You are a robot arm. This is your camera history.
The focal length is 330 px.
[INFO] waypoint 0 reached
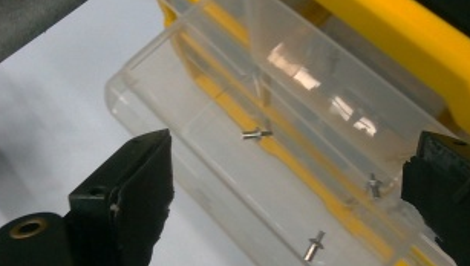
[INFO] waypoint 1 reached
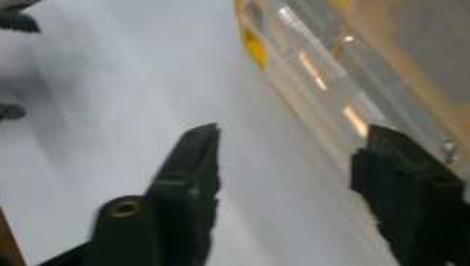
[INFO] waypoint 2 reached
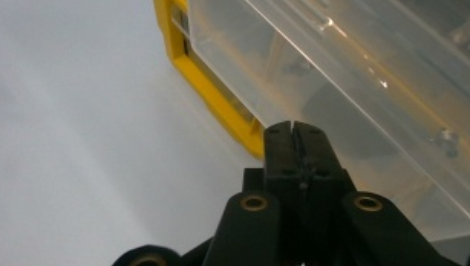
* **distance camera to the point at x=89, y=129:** 359 mm.
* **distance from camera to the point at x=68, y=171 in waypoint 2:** 339 mm.
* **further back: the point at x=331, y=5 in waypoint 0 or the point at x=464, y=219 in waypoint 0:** The point at x=331, y=5 in waypoint 0.
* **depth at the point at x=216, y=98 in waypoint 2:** 356 mm.
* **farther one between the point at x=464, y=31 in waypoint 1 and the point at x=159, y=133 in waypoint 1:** The point at x=159, y=133 in waypoint 1.
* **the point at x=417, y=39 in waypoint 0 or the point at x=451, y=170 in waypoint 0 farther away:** The point at x=417, y=39 in waypoint 0.
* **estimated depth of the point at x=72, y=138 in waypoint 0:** 451 mm.
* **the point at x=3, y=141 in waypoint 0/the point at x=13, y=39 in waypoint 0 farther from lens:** The point at x=13, y=39 in waypoint 0.
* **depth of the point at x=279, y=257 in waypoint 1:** 373 mm.
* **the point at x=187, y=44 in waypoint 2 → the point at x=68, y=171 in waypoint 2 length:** 175 mm.
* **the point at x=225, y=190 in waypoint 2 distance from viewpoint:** 341 mm.
